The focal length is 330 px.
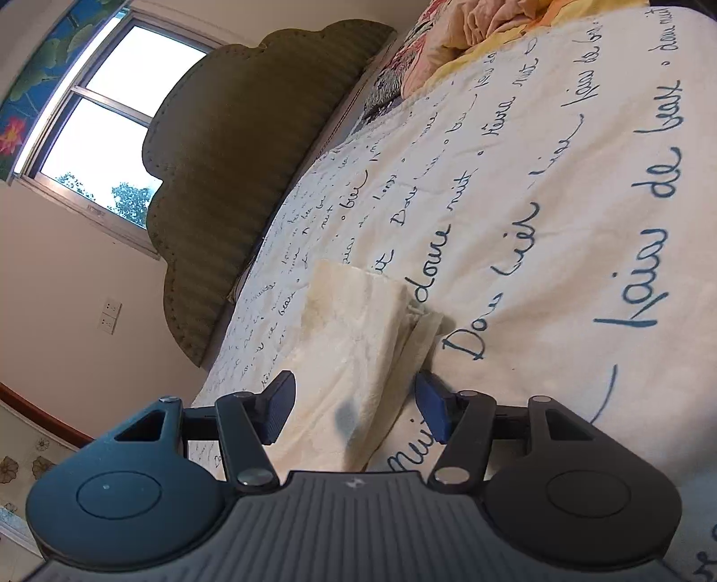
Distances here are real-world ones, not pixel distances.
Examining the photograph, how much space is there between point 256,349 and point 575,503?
0.454m

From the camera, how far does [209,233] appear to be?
4.679 ft

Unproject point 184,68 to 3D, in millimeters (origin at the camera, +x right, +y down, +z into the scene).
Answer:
(-951, -1276, 1290)

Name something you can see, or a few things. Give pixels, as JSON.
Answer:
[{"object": "window", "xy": [103, 125]}, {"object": "pants", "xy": [353, 323]}]

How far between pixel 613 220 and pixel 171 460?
0.511 feet

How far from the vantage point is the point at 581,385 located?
3.62 inches

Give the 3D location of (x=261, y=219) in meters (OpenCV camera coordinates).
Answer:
(-0.467, -0.403, 1.506)

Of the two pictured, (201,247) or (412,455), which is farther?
(201,247)

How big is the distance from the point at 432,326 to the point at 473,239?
5.6cm

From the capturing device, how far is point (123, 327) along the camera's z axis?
136.8 cm

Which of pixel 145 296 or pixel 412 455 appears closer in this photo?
pixel 412 455

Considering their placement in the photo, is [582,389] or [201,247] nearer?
[582,389]

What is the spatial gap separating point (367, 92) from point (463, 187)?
112.8cm

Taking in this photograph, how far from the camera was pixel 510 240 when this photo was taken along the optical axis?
14.9 centimetres

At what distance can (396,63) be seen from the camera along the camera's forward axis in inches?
28.89

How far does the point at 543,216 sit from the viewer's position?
135mm

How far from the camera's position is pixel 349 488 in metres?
0.054

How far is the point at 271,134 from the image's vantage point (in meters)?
1.438
